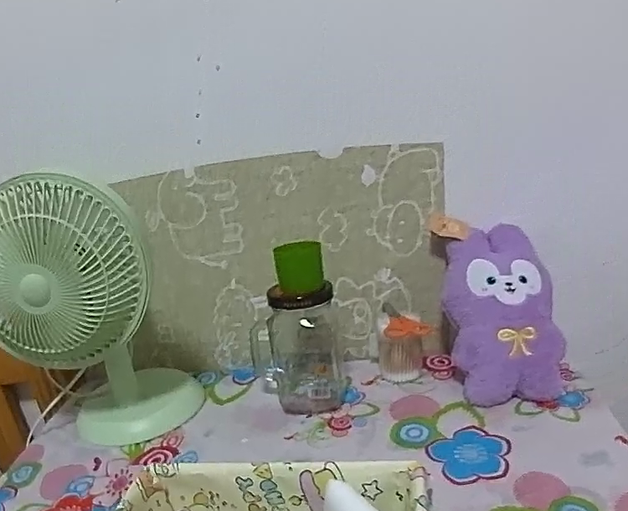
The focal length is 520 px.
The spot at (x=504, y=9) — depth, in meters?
About 0.579 m.
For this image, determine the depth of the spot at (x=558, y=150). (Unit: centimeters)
About 61.4 cm.
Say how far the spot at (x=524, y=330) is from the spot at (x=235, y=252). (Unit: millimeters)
About 373 mm.
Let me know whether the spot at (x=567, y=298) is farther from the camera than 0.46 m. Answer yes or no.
Yes.
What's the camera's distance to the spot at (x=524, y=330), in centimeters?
About 53.4 cm.
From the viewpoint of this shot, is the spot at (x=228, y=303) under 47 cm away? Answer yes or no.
No.
